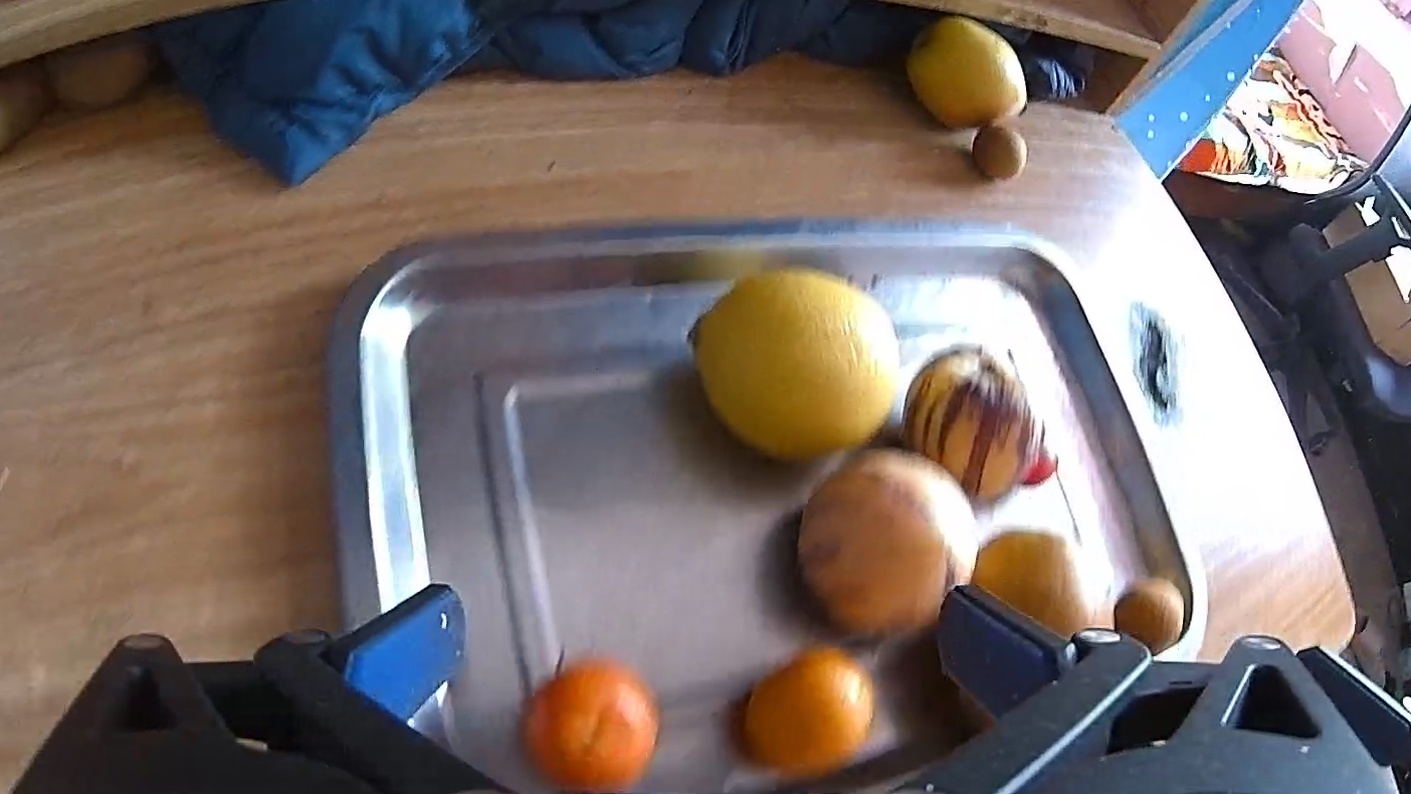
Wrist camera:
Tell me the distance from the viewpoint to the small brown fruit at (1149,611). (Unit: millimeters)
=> 231 millimeters
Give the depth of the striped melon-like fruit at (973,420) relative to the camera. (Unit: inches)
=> 8.5 inches
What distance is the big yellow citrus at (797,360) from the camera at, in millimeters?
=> 202 millimeters
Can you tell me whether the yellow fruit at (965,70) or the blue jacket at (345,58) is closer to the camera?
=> the blue jacket
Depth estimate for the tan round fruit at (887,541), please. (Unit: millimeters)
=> 187 millimeters
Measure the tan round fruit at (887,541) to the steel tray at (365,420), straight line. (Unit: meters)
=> 0.146 meters
